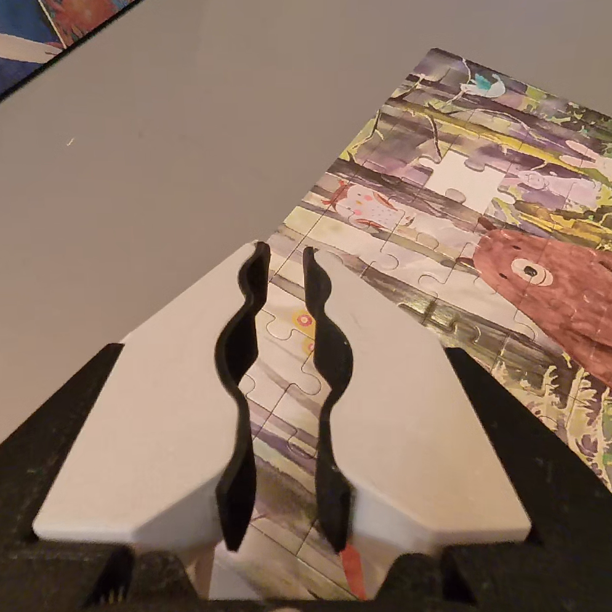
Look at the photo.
Comparing the surface at (288, 539) with the surface at (516, 324), the object at greater depth is the surface at (516, 324).
A string stretched from the surface at (121, 394) to the surface at (406, 478) would measure 4.8 centimetres.
The distance of the surface at (288, 539) from the surface at (183, 537) is about 10.1 centimetres.
The vector from the surface at (375, 430) to the surface at (607, 281) has a length of 19.3 centimetres.
